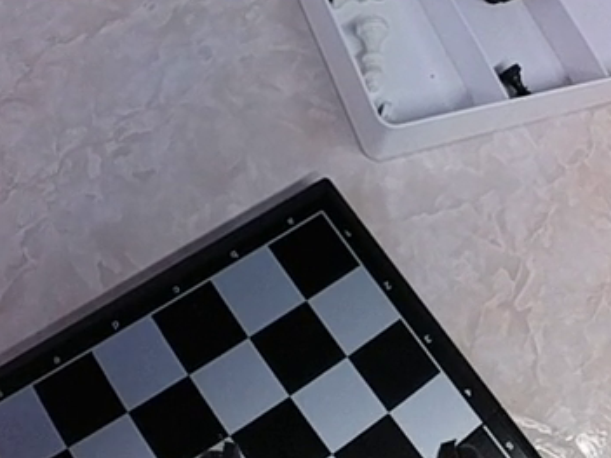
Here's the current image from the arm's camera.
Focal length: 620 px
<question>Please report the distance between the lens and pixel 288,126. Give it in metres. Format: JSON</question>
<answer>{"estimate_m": 0.333}</answer>
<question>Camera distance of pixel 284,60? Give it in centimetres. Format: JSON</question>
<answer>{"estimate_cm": 35.0}</answer>
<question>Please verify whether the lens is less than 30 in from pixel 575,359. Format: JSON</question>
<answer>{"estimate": true}</answer>
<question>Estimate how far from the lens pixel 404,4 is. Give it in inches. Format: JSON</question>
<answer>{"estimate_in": 14.7}</answer>
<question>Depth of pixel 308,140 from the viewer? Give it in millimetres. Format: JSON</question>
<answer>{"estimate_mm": 332}</answer>
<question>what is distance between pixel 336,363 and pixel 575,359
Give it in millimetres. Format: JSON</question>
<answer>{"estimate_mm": 133}</answer>
